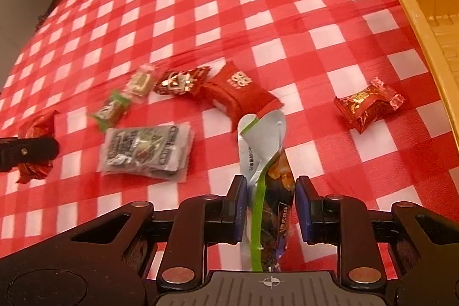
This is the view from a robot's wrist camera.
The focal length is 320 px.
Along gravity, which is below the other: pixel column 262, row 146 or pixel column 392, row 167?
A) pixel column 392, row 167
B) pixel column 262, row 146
A) pixel column 392, row 167
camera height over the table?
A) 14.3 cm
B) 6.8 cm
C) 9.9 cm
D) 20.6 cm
D) 20.6 cm
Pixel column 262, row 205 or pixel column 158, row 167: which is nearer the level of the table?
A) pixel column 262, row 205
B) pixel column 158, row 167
B) pixel column 158, row 167
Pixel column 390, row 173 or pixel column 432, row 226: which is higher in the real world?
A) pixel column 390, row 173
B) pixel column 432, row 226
B) pixel column 432, row 226
